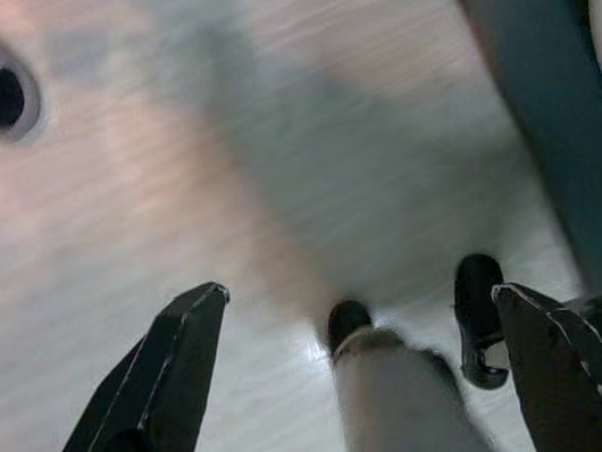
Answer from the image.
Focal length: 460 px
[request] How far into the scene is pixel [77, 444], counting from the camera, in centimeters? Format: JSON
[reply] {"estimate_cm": 6.6}
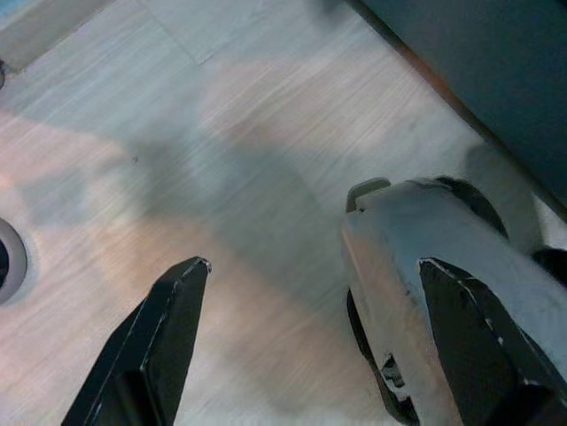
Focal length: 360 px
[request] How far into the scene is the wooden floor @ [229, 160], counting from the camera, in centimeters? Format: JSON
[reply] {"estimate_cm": 52.3}
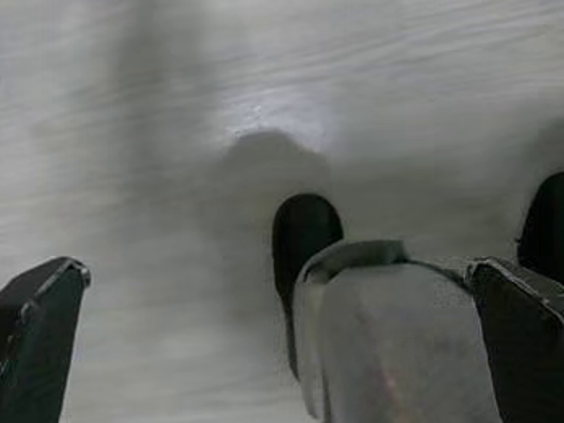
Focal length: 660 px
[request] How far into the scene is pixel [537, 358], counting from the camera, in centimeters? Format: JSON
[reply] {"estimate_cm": 9.2}
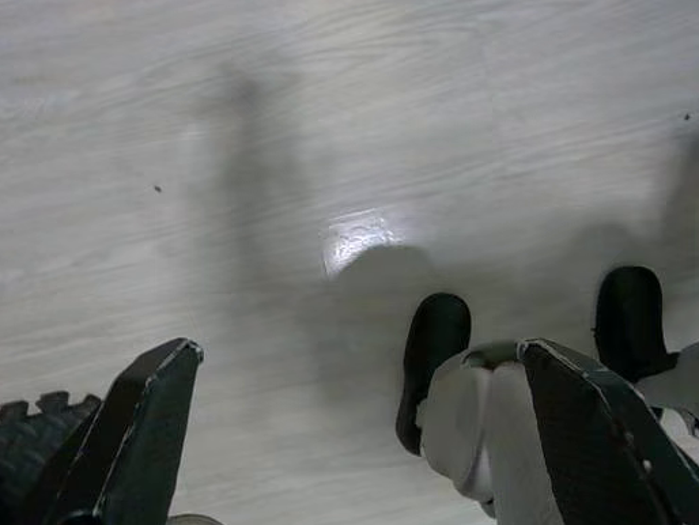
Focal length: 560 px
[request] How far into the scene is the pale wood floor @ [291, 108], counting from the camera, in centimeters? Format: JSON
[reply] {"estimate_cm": 65.1}
